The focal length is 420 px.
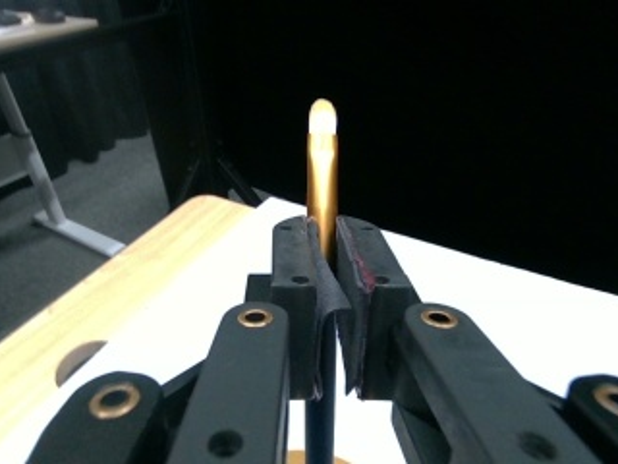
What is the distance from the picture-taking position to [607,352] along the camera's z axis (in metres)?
0.315

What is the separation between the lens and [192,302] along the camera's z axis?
0.343 meters

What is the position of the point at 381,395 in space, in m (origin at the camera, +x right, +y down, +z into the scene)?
(0.014, 0.033, 0.085)

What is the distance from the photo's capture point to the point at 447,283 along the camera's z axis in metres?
0.370

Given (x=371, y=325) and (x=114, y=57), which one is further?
(x=114, y=57)

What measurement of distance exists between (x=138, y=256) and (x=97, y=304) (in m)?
0.070

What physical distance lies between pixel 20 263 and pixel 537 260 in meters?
1.548

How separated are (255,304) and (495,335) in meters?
0.299

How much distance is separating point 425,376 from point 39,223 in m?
1.804

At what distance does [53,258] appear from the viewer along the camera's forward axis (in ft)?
4.627

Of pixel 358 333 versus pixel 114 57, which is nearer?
pixel 358 333

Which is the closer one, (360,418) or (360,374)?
(360,374)

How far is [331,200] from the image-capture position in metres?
0.116

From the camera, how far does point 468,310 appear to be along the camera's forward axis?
34.4 centimetres

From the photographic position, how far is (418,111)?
2.866 ft

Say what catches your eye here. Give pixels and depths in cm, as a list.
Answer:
- thin brush (321, 165): 11.5 cm

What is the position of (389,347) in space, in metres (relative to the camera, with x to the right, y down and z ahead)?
(0.015, 0.022, 0.082)

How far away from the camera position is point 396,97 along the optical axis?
2.898ft
